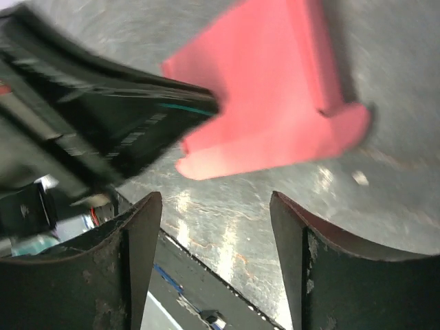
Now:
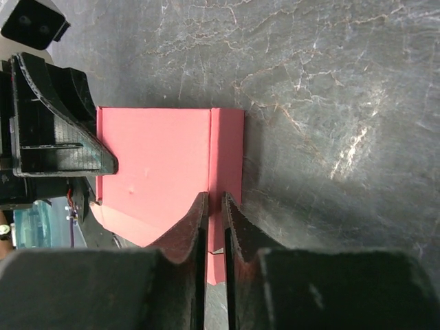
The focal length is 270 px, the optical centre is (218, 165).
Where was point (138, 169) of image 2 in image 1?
[236, 105]
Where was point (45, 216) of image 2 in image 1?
hidden
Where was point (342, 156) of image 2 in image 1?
out of view
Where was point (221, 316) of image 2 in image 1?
hidden
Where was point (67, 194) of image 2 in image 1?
[89, 211]
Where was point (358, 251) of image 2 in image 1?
on the gripper
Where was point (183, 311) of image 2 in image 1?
on the gripper
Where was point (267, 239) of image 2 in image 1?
on the gripper
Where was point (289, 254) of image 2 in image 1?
on the gripper
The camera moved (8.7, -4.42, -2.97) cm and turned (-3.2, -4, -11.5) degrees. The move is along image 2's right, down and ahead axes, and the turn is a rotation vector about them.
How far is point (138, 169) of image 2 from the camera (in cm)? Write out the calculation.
Same point in image 1: (236, 105)
Lens distortion: small
With the camera's turn undone = (236, 105) rotated by (3.2, 4, 11.5) degrees = (269, 95)
Parallax in x = 269 - 138 = 131 px
Pixels from centre = 269 - 218 = 51 px
Depth = (focal length · move right - pixels from centre · move ahead) / parallax = (270 · 8.7 - 51 · (-2.97)) / 131 = (2349 - (-151.47)) / 131 = 2500.47 / 131 = 19.1 cm
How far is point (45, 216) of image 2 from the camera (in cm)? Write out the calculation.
Same point in image 1: hidden, so can't triangulate
Depth by eye ≈ 82.7 cm
